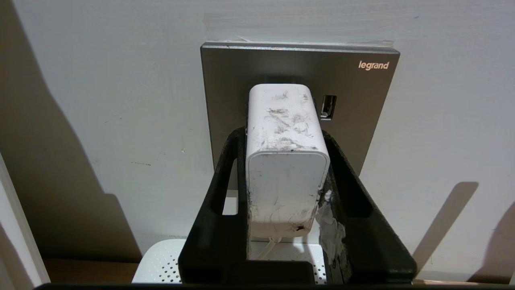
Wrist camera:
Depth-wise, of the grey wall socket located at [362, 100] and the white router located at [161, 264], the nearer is the grey wall socket.
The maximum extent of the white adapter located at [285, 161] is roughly 7.0 centimetres.
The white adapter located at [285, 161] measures 3.0 centimetres across.
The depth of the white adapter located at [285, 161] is 9.3 centimetres.
